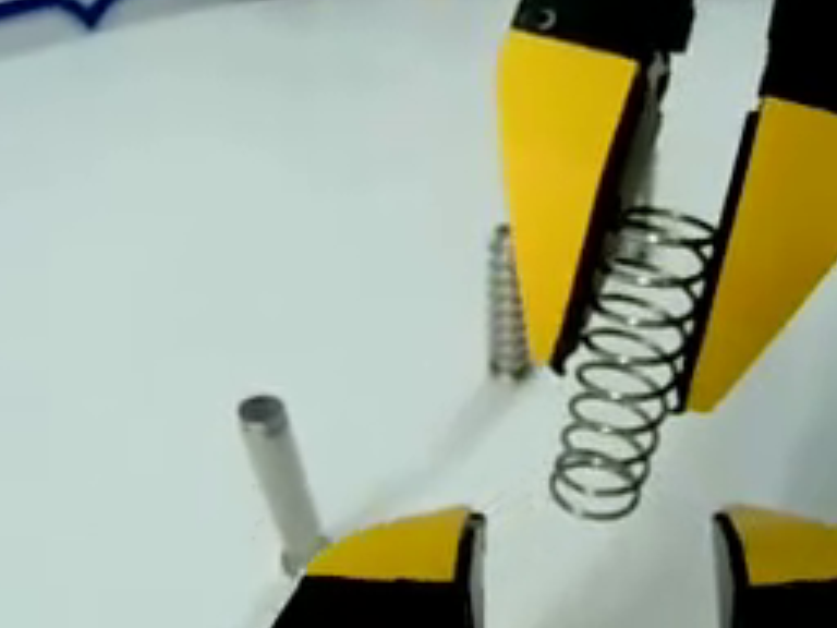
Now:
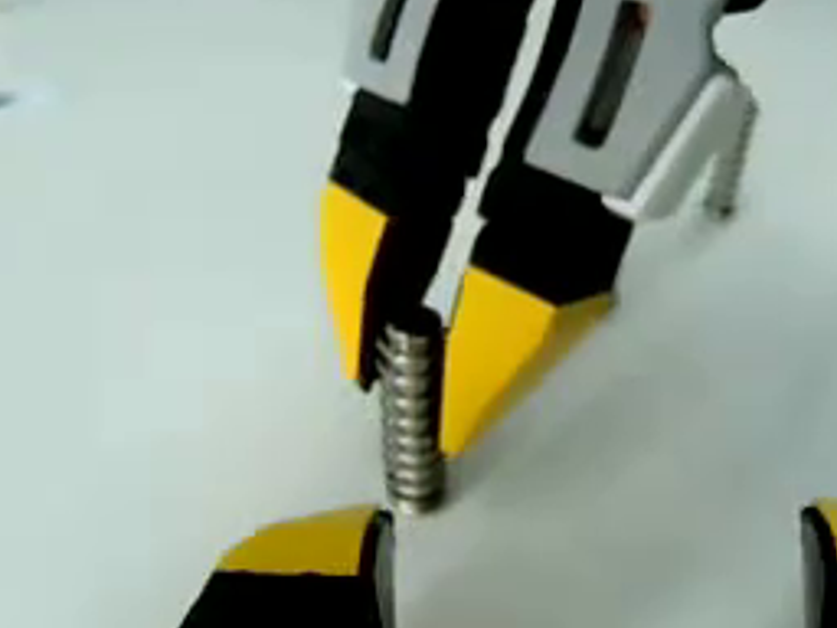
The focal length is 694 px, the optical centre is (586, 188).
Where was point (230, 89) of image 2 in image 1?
[150, 189]
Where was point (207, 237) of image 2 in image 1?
[138, 346]
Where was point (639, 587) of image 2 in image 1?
out of view
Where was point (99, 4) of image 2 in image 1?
[21, 111]
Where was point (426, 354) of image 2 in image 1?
moved
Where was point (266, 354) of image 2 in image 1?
[203, 460]
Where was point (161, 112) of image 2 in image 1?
[86, 221]
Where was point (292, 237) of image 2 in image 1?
[218, 337]
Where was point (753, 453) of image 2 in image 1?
[689, 500]
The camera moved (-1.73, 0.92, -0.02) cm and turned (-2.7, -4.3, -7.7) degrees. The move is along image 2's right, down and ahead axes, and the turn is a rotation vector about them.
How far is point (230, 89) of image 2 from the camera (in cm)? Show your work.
Match in image 1: (150, 189)
Lens distortion: too large to triangulate
Depth by eye ~ 37.9 cm
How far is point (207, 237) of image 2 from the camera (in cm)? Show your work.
Match in image 1: (138, 346)
Lens distortion: too large to triangulate
Depth by eye ~ 24.6 cm
